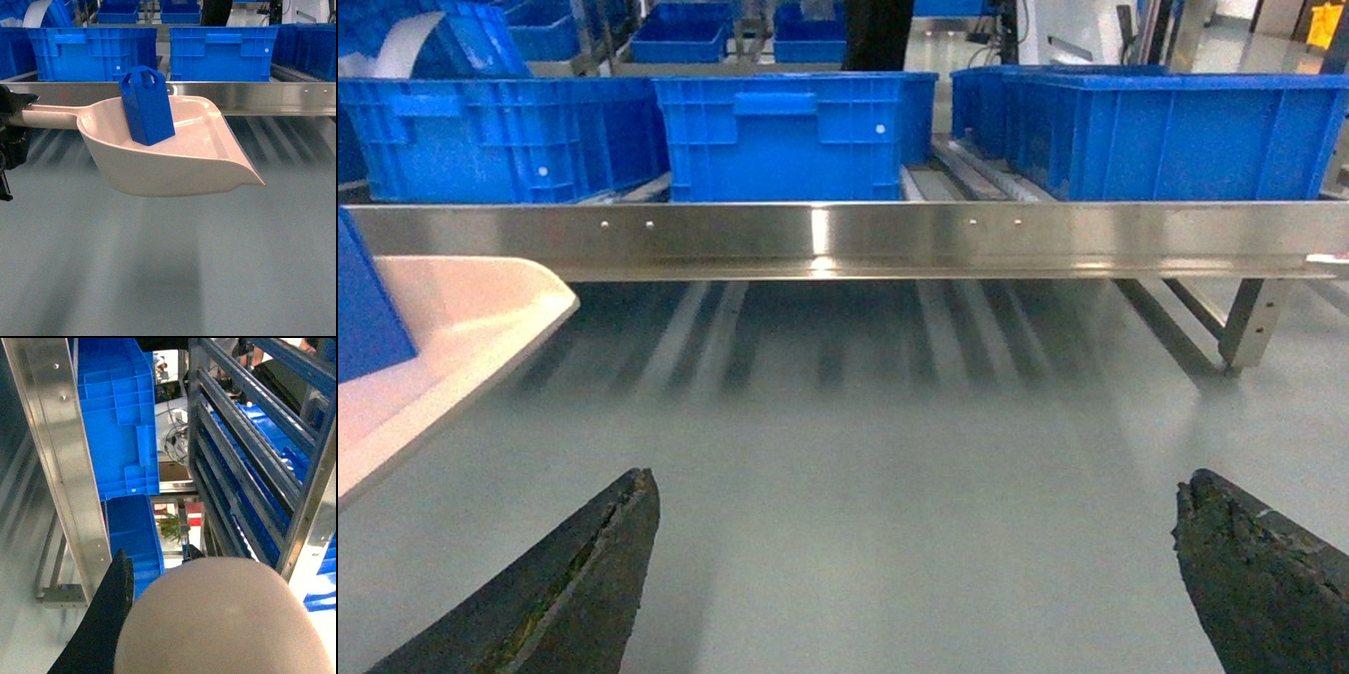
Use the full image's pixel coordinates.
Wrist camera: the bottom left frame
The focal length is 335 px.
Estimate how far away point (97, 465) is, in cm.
75.9
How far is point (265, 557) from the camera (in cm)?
110.8
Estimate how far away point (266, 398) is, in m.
0.939
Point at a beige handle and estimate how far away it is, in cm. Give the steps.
Pixel: (223, 619)
Opposite edges: (128, 615), (309, 615)
Size in the image = 309 − 128 = 181 px
True size ≈ 4.1 cm
Depth = focal length × true size ÷ size in the image = 335 × 4.1 ÷ 181 = 7.6 cm
